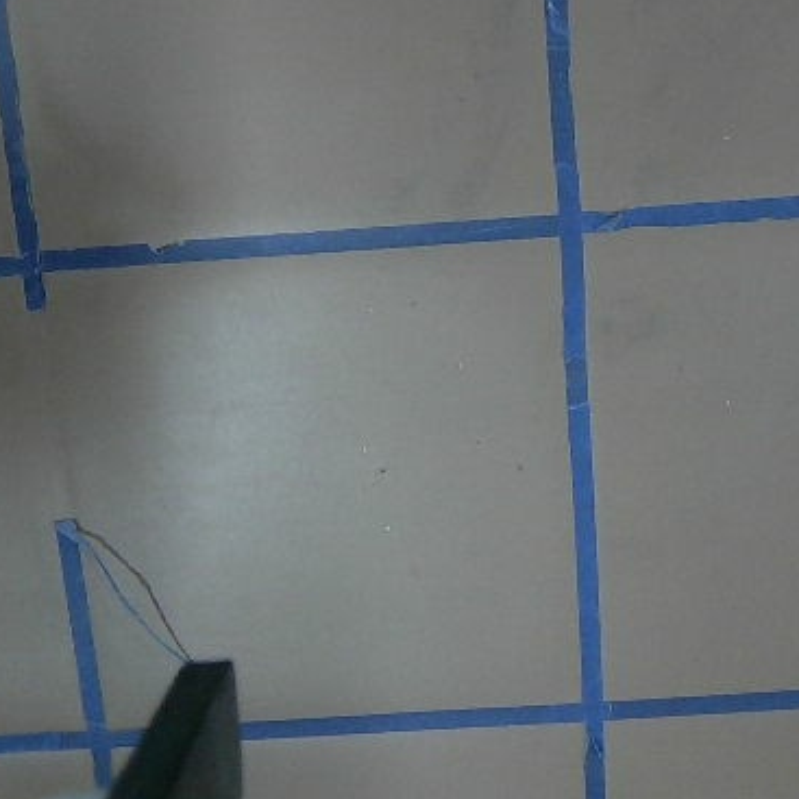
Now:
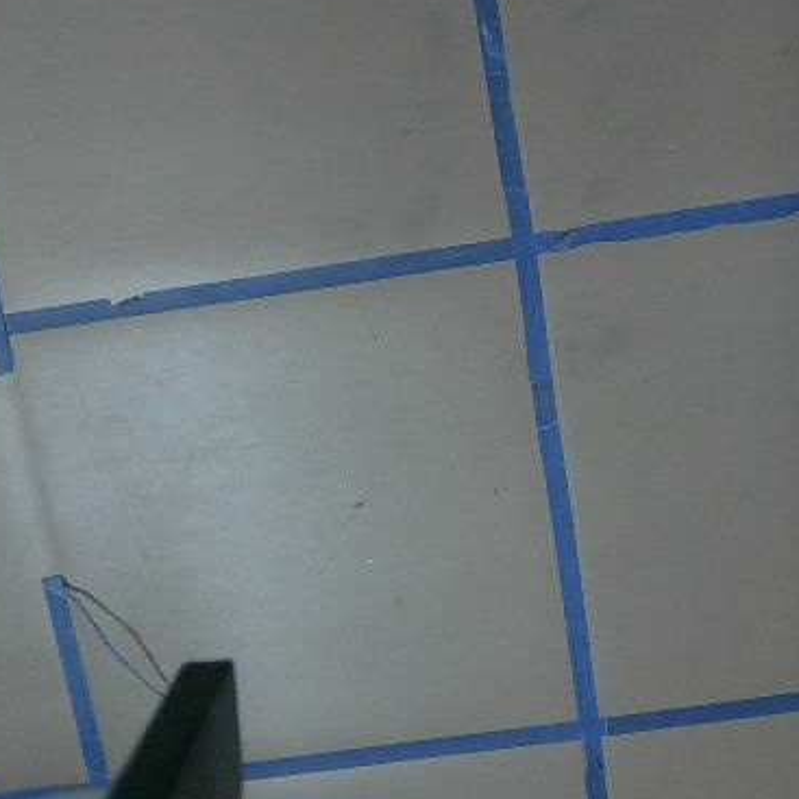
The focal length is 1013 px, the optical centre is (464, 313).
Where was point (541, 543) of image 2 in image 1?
[560, 522]
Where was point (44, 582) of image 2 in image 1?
[57, 525]
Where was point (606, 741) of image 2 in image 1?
[608, 725]
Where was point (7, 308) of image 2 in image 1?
[44, 245]
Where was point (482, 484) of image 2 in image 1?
[507, 459]
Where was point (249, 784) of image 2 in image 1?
[248, 746]
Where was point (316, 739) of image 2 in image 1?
[318, 702]
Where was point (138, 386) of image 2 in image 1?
[170, 334]
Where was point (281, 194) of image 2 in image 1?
[332, 153]
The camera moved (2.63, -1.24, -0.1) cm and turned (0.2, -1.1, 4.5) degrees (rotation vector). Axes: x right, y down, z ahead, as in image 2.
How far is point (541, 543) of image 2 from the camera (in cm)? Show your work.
In image 1: (560, 522)
Lens distortion: small
Without the rotation = (560, 522) rotated by (-0.2, 1.1, -4.5) degrees = (596, 517)
Parallax in x = 596 - 541 = 55 px
Pixels from centre = 596 - 464 = 132 px
Depth = (focal length × move right - pixels from centre × move ahead) / parallax = (1013 × 2.63 - 132 × (-0.1)) / 55 = (2664.19 - (-13.2)) / 55 = 2677.39 / 55 = 48.7 cm
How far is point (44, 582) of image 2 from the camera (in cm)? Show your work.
In image 1: (57, 525)
Lens distortion: small
Without the rotation = (57, 525) rotated by (-0.2, 1.1, -4.5) degrees = (97, 557)
Parallax in x = 97 - 44 = 53 px
Pixels from centre = 97 - 464 = -367 px
Depth = (focal length × move right - pixels from centre × move ahead) / parallax = (1013 × 2.63 - (-367) × (-0.1)) / 53 = (2664.19 - 36.7) / 53 = 2627.49 / 53 = 49.6 cm
